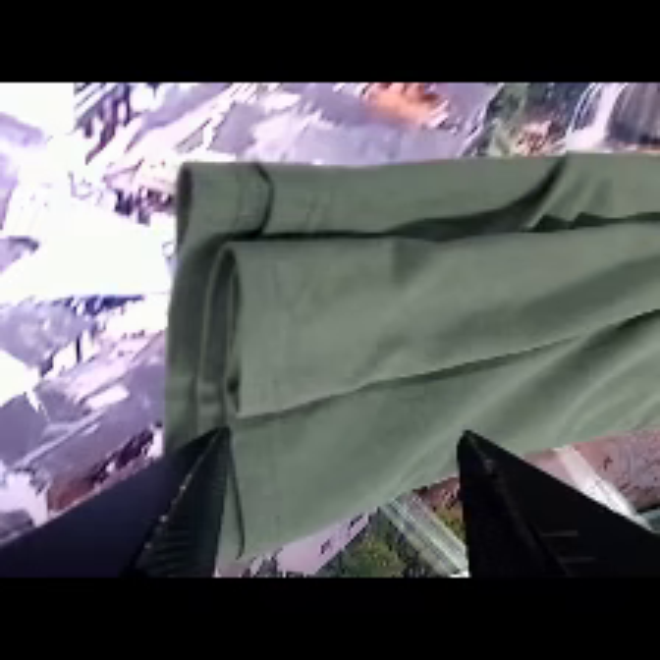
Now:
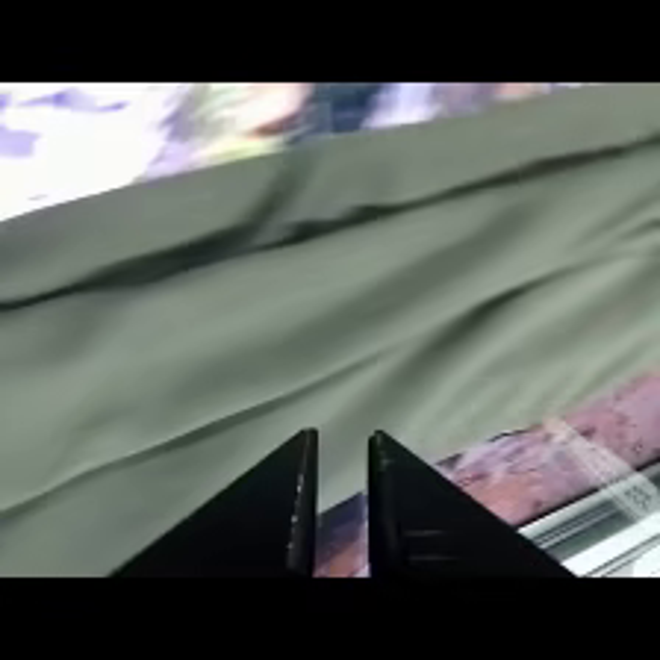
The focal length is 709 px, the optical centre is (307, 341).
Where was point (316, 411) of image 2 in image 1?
[504, 379]
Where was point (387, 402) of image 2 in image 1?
[551, 384]
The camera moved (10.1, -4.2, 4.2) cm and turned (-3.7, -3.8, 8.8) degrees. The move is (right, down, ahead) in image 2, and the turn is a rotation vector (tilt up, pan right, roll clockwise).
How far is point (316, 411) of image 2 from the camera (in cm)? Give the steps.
Match in image 1: (504, 379)
Lens distortion: small
Corrected for the turn = (504, 379) rotated by (3.7, 3.8, -8.8) degrees = (556, 299)
Parallax in x = 556 - 316 = 240 px
Pixels from centre = 556 - 307 = 249 px
Depth = (focal length · move right - pixels from centre · move ahead) / parallax = (709 · 10.1 - 249 · 4.2) / 240 = (7160.9 - 1045.8) / 240 = 6115.1 / 240 = 25.5 cm
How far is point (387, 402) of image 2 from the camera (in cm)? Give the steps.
Match in image 1: (551, 384)
Lens distortion: small
Corrected for the turn = (551, 384) rotated by (3.7, 3.8, -8.8) degrees = (605, 296)
Parallax in x = 605 - 387 = 218 px
Pixels from centre = 605 - 307 = 298 px
Depth = (focal length · move right - pixels from centre · move ahead) / parallax = (709 · 10.1 - 298 · 4.2) / 218 = (7160.9 - 1251.6) / 218 = 5909.3 / 218 = 27.1 cm
